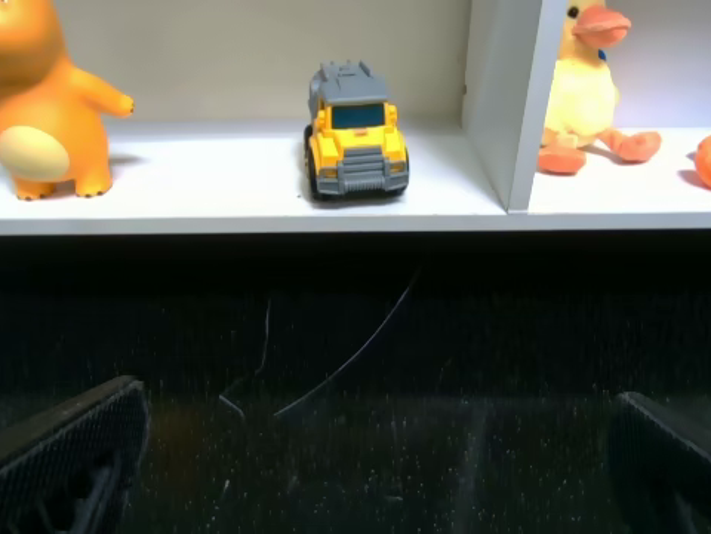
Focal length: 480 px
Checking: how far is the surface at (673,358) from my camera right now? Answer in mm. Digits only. 314
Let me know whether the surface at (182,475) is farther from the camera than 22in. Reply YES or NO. NO.
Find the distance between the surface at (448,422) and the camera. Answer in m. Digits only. 0.277
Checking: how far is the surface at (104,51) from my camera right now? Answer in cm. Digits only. 42.3
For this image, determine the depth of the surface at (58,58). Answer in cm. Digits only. 28.9
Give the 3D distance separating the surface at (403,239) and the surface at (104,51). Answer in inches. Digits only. 12.5
